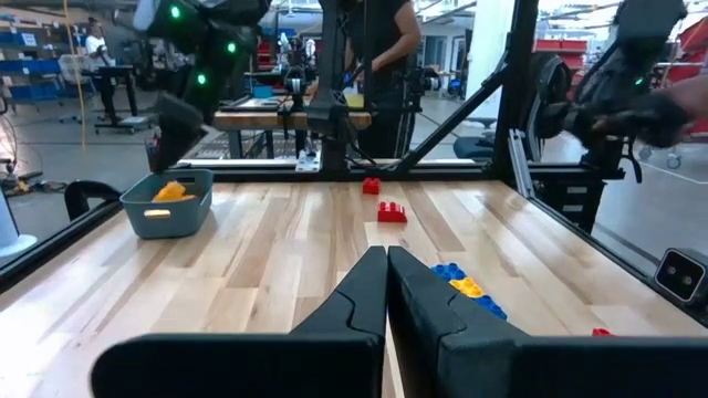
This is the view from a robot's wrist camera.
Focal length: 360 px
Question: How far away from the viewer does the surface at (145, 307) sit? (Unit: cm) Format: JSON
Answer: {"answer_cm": 37.0}

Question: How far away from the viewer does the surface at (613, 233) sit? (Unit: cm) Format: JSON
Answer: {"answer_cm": 260.8}

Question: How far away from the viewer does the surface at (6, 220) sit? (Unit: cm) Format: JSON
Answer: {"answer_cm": 228.7}

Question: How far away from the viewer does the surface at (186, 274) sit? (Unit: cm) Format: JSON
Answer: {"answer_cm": 42.8}

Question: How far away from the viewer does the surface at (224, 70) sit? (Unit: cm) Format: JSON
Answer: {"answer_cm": 48.1}

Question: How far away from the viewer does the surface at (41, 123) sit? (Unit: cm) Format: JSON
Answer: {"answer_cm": 412.9}

